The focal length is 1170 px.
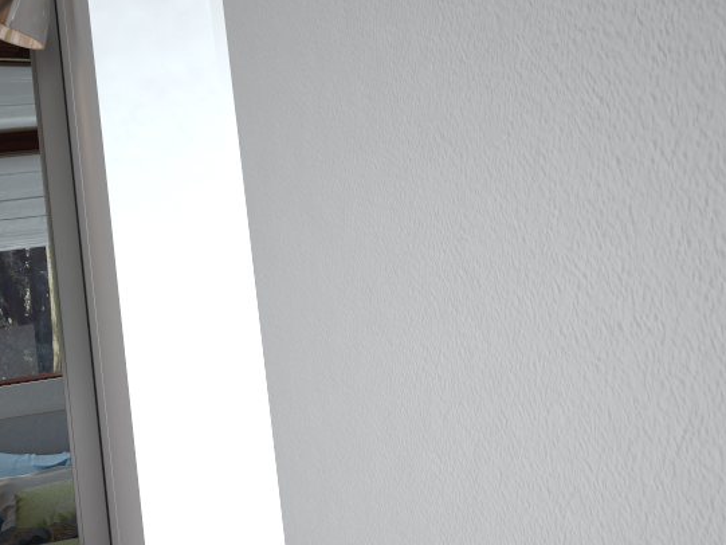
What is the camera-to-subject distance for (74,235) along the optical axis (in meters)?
2.22

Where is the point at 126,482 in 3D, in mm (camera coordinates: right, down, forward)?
(-334, 294, 1696)

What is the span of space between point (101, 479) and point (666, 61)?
2.14m

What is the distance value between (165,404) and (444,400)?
46.8 inches

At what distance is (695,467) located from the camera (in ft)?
0.72

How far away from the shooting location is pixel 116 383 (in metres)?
1.70

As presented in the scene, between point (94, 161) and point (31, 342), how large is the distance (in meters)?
4.77

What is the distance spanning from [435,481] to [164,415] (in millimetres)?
1169

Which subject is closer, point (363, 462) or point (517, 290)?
point (517, 290)

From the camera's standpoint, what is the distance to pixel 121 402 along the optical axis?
1.63m

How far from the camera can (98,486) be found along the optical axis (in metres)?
2.23

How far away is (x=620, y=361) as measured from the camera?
241 mm

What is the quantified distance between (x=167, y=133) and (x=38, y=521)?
4.12 meters

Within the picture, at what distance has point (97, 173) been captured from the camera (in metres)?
1.63

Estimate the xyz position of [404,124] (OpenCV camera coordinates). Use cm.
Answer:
(1, -4, 35)

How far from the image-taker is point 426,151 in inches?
13.1

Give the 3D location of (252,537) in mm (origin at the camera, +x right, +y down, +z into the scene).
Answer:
(-139, 332, 1526)

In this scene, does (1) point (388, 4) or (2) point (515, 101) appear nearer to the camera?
(2) point (515, 101)

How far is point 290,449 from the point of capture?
0.57 meters

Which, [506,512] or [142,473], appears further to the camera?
[142,473]

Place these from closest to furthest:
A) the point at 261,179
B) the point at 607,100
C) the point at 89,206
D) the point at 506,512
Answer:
1. the point at 607,100
2. the point at 506,512
3. the point at 261,179
4. the point at 89,206

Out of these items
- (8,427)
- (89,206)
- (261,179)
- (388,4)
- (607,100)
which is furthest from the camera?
(8,427)

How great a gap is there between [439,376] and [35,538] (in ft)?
16.2
